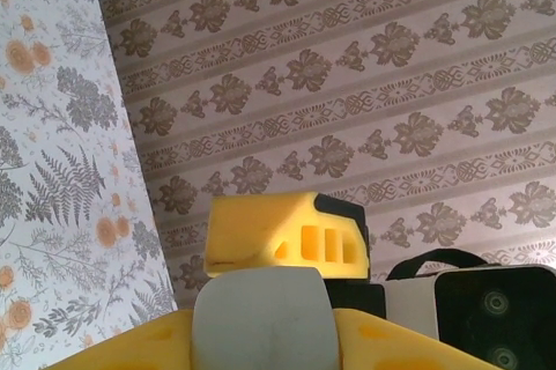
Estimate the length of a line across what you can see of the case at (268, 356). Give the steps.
True size ~ 2.4 cm
Opposite edges: (192, 356), (339, 356)
Size in pixels = 339 - 192 = 147 px
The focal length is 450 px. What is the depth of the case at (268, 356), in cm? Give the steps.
Depth = focal length * true size / size in pixels = 450 * 2.4 / 147 = 7.3 cm
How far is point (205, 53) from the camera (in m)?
0.76
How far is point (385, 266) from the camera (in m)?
0.71
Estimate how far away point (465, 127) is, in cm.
66.8
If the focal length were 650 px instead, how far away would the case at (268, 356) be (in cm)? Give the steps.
Depth = focal length * true size / size in pixels = 650 * 2.4 / 147 = 10.6 cm
